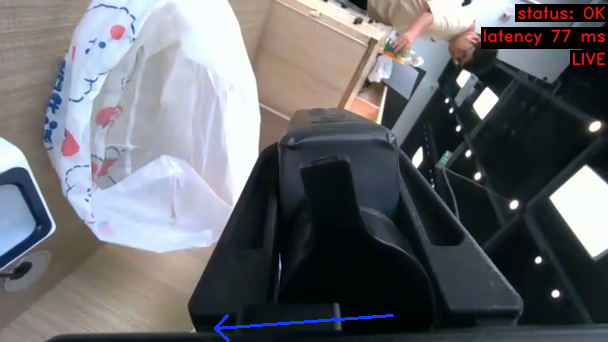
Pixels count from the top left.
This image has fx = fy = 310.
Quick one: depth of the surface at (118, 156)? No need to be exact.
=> approx. 45 cm
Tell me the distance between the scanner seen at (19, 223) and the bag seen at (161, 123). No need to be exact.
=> approx. 25 cm
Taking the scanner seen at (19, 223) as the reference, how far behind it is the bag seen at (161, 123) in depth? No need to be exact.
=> approx. 22 cm
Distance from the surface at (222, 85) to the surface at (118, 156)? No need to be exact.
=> approx. 20 cm
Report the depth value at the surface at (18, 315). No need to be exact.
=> approx. 41 cm
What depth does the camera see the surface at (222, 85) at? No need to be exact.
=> approx. 39 cm
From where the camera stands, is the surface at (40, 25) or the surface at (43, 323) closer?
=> the surface at (40, 25)
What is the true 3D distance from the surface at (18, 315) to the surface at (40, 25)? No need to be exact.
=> approx. 38 cm
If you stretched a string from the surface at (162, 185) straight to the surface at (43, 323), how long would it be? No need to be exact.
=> approx. 23 cm
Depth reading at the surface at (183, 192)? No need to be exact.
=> approx. 48 cm
